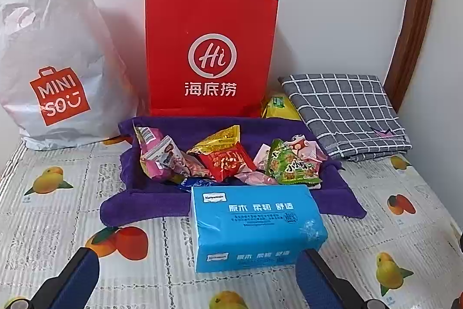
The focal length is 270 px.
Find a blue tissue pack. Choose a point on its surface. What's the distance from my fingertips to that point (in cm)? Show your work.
Where the fingertips would meet: pixel (196, 247), depth ≈ 13.1 cm
Blue tissue pack: pixel (241, 226), depth ≈ 27.8 cm
Ahead = object depth − fingertip depth = 27.8 − 13.1 = 14.7 cm
Right of the fingertips ≈ 4.8 cm
Down from the fingertips ≈ 1.6 cm
Total distance = √(ahead² + right² + down²) = √(14.7² + 4.8² + 1.6²) = 15.5 cm
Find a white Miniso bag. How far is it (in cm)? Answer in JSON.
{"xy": [56, 72], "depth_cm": 35.8}
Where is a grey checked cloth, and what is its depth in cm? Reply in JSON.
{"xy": [349, 112], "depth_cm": 54.3}
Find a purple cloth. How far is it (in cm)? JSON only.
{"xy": [145, 198], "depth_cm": 33.4}
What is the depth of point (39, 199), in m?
0.363
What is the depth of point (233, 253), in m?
0.277
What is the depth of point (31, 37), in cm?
29.4
